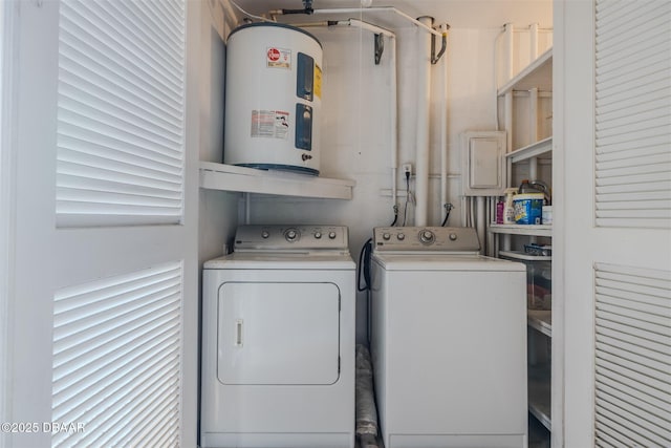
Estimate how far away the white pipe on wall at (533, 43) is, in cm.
224.2
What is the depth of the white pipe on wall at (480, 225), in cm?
228.1
